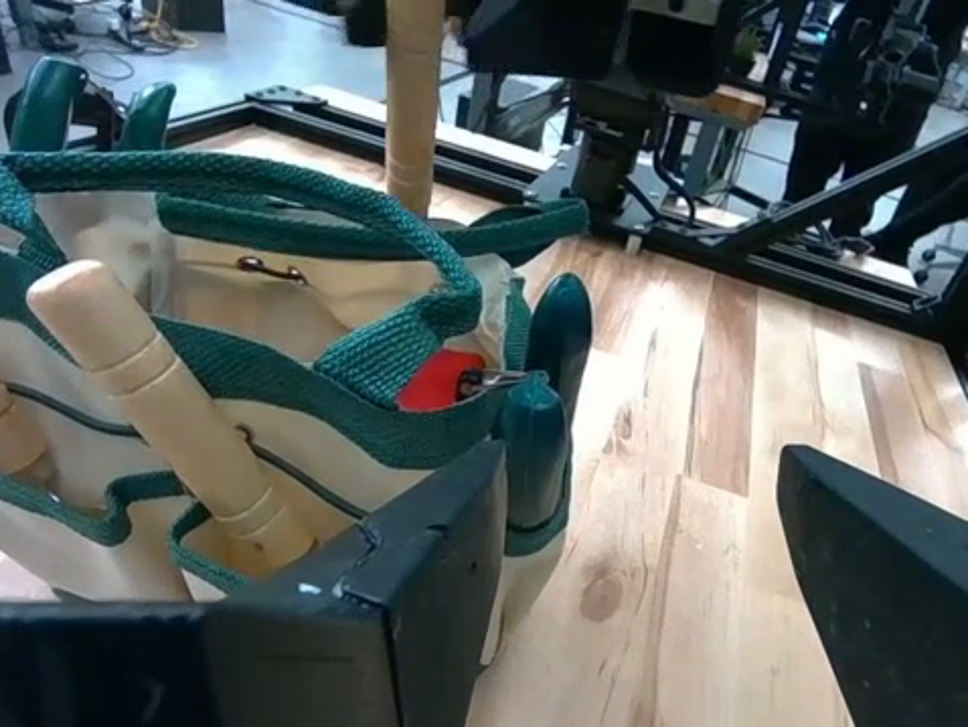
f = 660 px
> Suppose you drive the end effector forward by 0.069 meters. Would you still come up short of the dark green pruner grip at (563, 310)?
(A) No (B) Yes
A
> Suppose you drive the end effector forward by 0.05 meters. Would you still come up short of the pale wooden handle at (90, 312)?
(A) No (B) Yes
A
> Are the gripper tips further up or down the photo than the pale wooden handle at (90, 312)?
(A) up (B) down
B
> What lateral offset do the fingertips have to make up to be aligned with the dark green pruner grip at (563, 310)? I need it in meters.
0.015 meters left
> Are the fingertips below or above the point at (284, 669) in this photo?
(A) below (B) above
B
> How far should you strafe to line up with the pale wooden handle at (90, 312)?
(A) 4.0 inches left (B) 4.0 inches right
A
